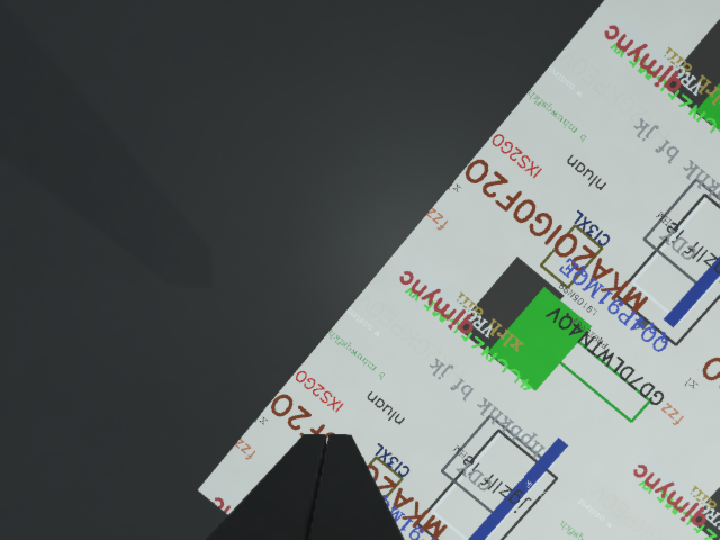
[INFO] forward TCP travel left to the sheet of paper near x=546, y=314: 40 mm.
[INFO] closer to TCP (the surface at x=705, y=136/the surface at x=199, y=165): The surface at x=199, y=165.
[INFO] fingertips to the surface at x=306, y=257 along approach axis: 43 mm.
[INFO] planar gripper move to the sheet of paper near x=546, y=314: 80 mm right, 36 mm up.
